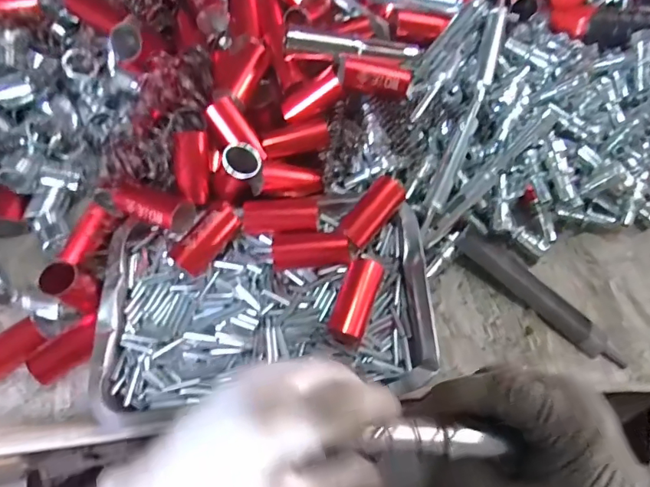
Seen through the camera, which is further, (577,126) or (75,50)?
(75,50)

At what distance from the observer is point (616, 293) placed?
1.275ft

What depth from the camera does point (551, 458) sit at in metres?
0.22

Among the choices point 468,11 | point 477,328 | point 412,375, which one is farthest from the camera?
point 468,11

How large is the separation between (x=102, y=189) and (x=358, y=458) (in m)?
0.29

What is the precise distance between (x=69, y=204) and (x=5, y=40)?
0.15 metres

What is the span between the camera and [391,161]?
0.41m

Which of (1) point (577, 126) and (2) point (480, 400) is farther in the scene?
(1) point (577, 126)

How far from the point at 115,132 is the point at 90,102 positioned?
43 mm

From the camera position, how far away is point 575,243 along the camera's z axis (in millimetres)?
414

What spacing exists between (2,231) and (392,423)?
415mm

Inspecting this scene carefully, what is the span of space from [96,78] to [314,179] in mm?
229

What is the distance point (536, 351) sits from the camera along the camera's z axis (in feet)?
1.21

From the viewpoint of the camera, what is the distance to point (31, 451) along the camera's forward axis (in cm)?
36.5

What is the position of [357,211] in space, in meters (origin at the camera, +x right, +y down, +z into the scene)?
(0.027, -0.026, 0.386)

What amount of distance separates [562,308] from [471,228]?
10.0 centimetres

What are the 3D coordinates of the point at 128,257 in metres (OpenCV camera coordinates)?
(-0.164, 0.012, 0.410)

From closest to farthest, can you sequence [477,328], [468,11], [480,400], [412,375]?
1. [480,400]
2. [412,375]
3. [477,328]
4. [468,11]

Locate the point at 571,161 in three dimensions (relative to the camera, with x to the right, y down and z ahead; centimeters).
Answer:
(22.2, -7.4, 41.1)

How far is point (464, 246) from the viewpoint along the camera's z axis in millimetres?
404

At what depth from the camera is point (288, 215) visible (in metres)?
0.41

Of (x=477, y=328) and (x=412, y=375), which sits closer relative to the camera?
(x=412, y=375)

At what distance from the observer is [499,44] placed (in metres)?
0.43
